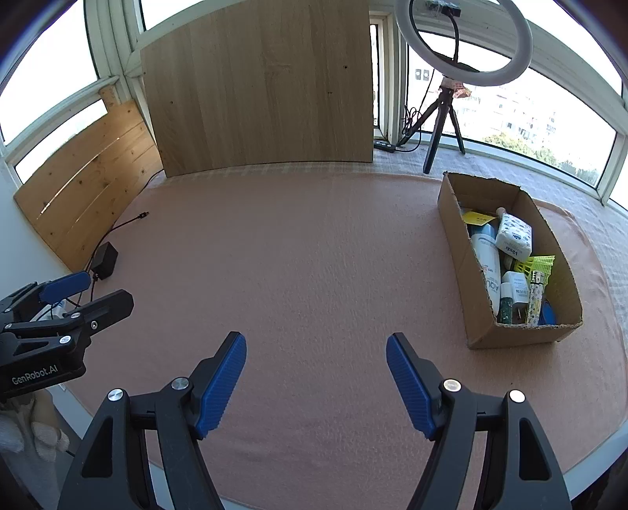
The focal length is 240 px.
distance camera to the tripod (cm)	36
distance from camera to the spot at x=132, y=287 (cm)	33
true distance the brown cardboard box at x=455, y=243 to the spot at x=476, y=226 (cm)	5
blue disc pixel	not in frame
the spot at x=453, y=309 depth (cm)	25
